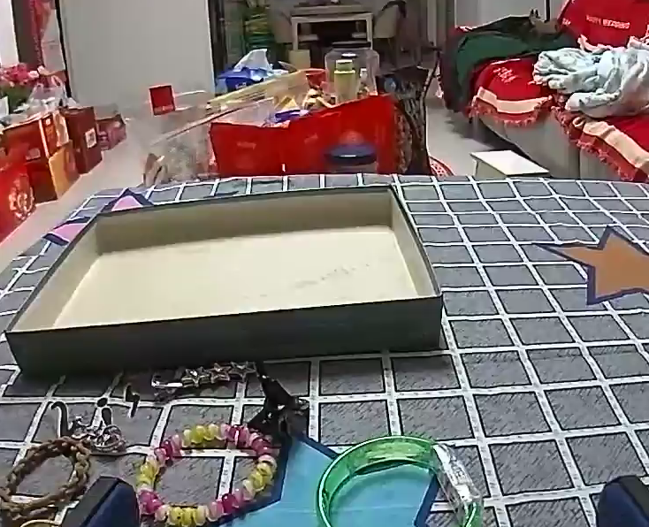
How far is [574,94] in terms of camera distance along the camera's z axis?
1.547 metres

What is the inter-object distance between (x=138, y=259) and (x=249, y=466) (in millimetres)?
277

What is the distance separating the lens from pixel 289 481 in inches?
9.65

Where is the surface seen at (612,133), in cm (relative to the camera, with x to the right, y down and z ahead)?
(81.0, -39.6, 137.5)

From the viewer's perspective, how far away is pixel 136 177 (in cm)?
269.8

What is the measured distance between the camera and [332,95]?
1328mm

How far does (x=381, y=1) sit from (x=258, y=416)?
6169 mm

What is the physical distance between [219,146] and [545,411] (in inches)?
32.31

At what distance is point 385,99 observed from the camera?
3.231 feet

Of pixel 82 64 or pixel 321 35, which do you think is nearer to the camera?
pixel 82 64

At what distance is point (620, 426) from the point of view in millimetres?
255

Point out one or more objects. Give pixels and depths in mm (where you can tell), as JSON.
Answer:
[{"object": "green bangle", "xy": [398, 510]}, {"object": "checked cloth", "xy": [601, 431], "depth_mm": 253}]

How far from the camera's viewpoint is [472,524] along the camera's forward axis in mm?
198

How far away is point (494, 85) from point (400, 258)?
2.190 meters

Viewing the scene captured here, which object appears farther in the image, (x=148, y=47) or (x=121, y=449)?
(x=148, y=47)

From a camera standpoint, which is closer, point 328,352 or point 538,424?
point 538,424

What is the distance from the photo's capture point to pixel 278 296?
1.294ft

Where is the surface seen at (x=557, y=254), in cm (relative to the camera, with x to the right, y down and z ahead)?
(20.0, -1.1, 44.0)
